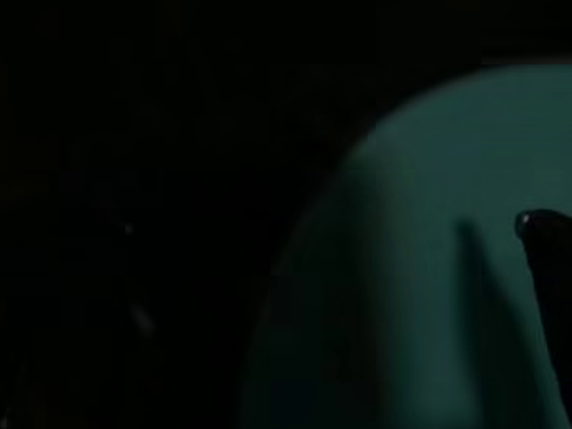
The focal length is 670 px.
Operator: Please report the distance between the lens and the spot at pixel 318,268.
a: 0.124 m b: 0.208 m
Robot: a
Operator: I want to know how far the spot at pixel 464,259 is from the camera.
a: 0.269 m b: 0.137 m
Robot: b
Operator: Less than 0.2 m from the camera: is that where the spot at pixel 350,357 is?
a: Yes b: No
Robot: a
Operator: Measure the straight-line distance from the spot at pixel 406,172 to the spot at pixel 464,259.
Robot: 0.021 m.
